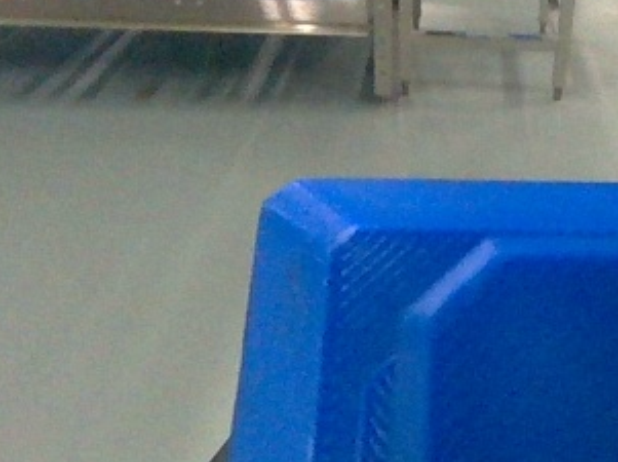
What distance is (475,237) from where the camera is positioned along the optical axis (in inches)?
2.49

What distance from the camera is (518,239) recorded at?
0.202 feet

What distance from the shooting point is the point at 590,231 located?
0.06 m

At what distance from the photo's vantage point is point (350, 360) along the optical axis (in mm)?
66

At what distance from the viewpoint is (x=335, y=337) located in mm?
66

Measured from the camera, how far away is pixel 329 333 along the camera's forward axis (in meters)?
0.07
